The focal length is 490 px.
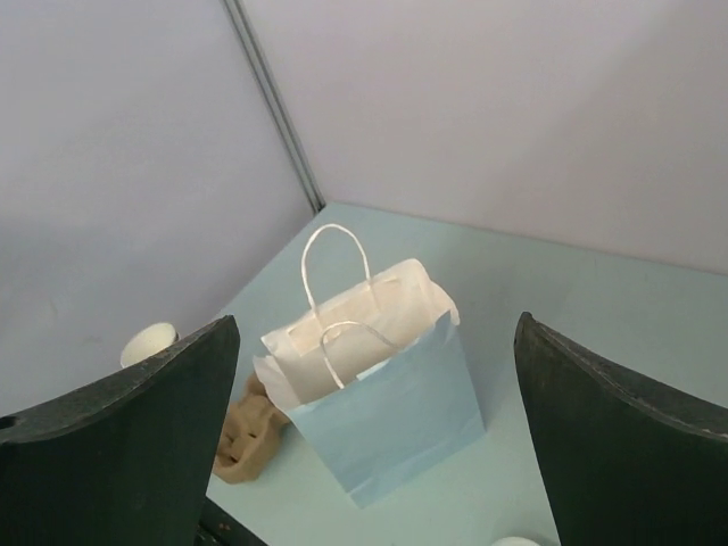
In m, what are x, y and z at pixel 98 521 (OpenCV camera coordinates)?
(-0.041, 0.038, 0.076)

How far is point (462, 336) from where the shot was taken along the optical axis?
2.769 ft

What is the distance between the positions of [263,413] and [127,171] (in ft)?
1.716

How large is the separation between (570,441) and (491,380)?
68.9 centimetres

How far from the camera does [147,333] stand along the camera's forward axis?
0.763 meters

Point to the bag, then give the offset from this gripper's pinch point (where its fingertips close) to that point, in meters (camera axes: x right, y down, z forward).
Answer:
(395, 394), offset (0.032, 0.118, 0.397)

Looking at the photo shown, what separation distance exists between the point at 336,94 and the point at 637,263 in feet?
2.178

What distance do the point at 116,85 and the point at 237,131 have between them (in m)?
0.265

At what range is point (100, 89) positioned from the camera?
2.800 feet

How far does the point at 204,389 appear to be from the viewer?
120 mm

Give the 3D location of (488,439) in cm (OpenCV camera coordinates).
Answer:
(17.8, 23.9, 69.5)

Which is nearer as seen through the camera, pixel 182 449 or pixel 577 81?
pixel 182 449

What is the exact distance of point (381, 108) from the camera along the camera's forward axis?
96.3 centimetres

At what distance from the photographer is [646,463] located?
0.246 feet

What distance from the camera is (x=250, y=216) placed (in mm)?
1165

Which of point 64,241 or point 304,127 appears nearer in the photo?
point 64,241

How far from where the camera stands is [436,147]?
952 mm

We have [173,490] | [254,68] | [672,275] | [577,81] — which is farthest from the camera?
[254,68]
